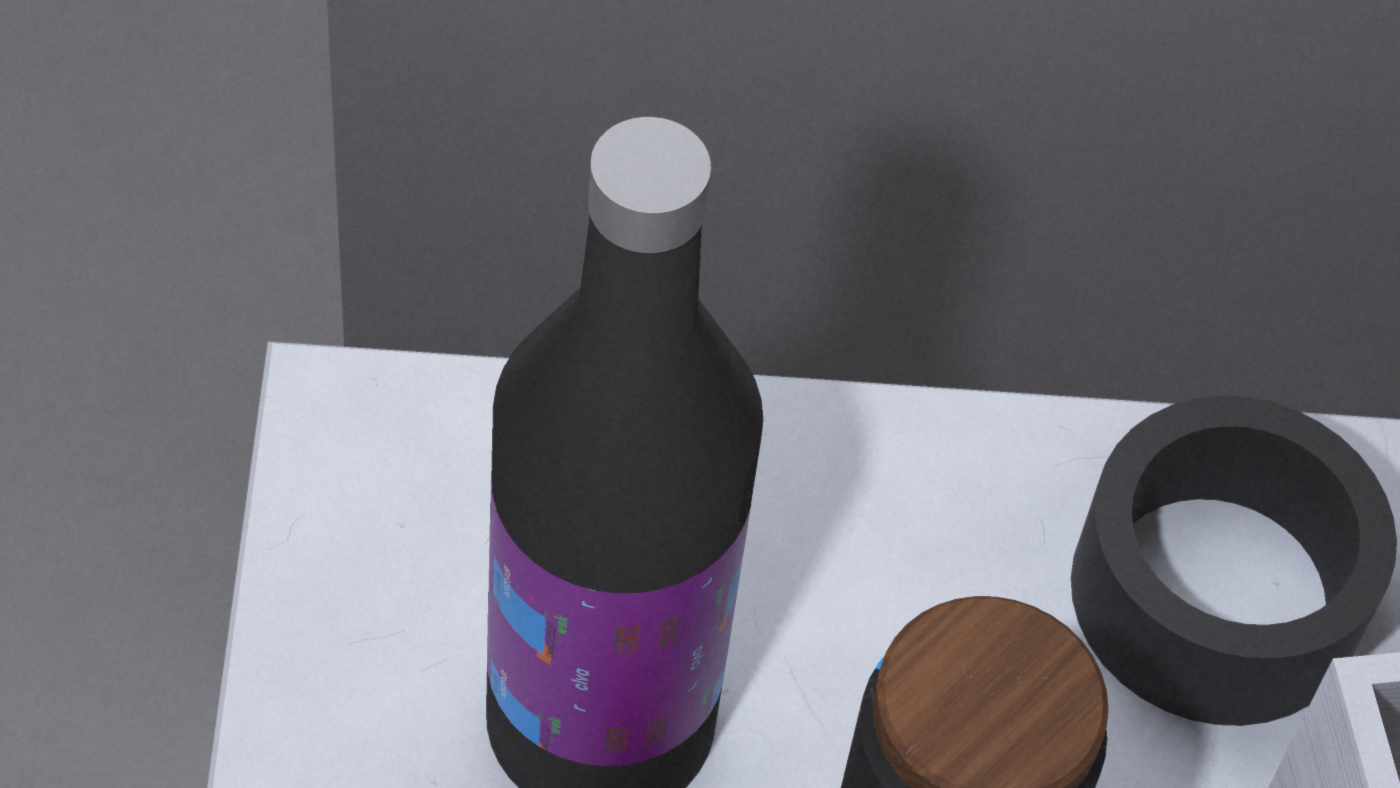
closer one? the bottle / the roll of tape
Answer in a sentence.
Between the bottle and the roll of tape, the lens is nearest to the bottle.
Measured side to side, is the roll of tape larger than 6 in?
no
